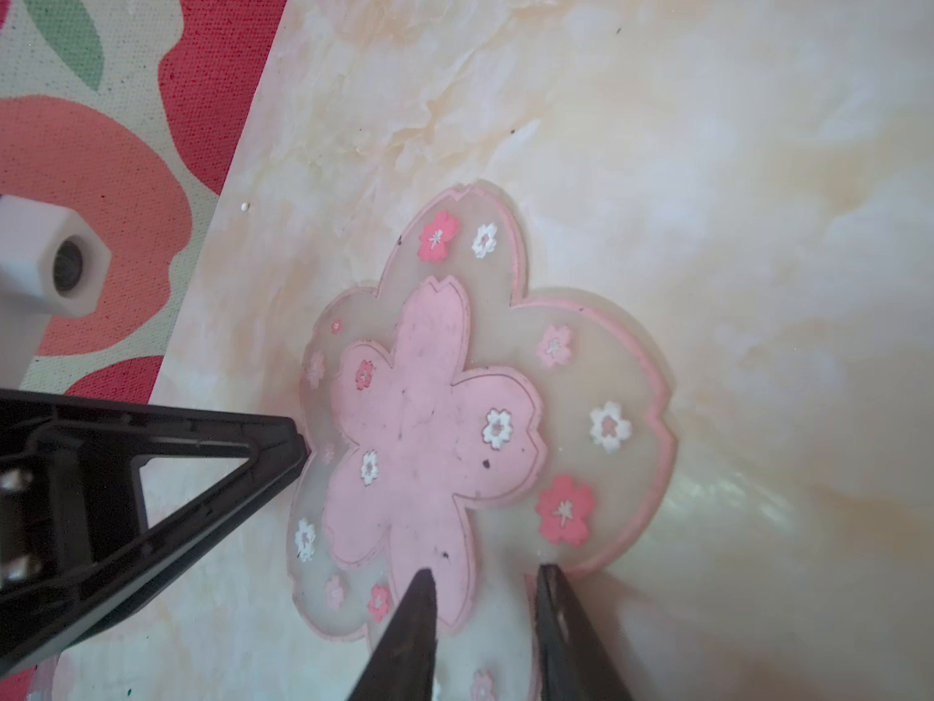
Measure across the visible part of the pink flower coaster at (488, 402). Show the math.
True size ~ 12.0 cm
Opposite edges: (362, 635), (555, 292)
Size in pixels = sqrt((555 - 362)**2 + (635 - 292)**2) = 394 px
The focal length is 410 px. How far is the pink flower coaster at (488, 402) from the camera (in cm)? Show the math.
Depth = focal length * true size / size in pixels = 410 * 12.0 / 394 = 12.5 cm
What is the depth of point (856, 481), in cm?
6.8
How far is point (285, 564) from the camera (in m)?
0.172
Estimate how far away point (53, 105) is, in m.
0.291
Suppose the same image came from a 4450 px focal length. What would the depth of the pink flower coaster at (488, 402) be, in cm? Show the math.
Depth = focal length * true size / size in pixels = 4450 * 12.0 / 394 = 135.5 cm
